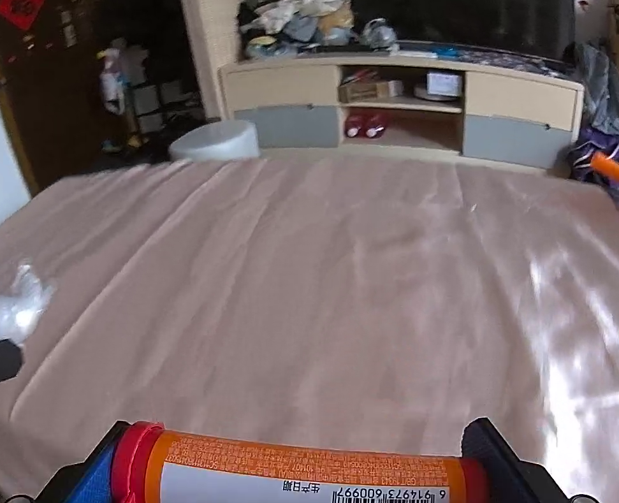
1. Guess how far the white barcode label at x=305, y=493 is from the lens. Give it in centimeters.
7.8
